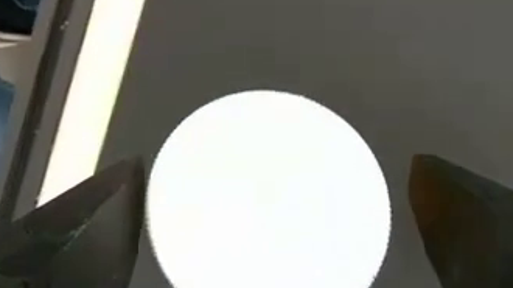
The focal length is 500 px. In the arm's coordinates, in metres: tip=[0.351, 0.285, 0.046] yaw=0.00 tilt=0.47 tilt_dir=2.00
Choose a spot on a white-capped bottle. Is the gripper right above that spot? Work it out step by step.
White-capped bottle: at (269, 206)
Spot straight below the gripper: (278, 173)
Offset right in the image ≈ 0.000 m
Offset up in the image ≈ -0.004 m
Image right, in the arm's axes = (cos(yaw), sin(yaw)) = (cos(0.00), sin(0.00)) = (1.000, 0.000)
Image up, in the arm's axes = (-sin(yaw), cos(yaw)) = (0.000, 1.000)
Move = offset right × image right + offset up × image up = 0.000 × (1.000, 0.000) + (-0.004) × (0.000, 1.000) = (0.000, -0.004) m
New position = tip + move = (0.351, 0.285) + (0.000, -0.004) = (0.351, 0.281) m
Distance to move = √(0.000² + (-0.004)²) = 0.004 m
Lined up (within 0.02 m)? 0.004 < 0.02, so yes
